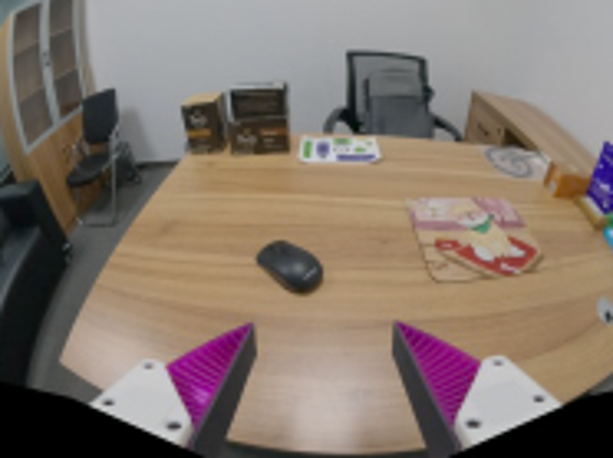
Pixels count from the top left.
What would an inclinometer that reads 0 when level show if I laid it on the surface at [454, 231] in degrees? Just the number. 1
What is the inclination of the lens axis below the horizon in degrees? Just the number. 43
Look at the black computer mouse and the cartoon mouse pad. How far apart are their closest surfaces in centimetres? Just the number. 16.4
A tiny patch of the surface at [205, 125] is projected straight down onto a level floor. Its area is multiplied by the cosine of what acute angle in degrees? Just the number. 90
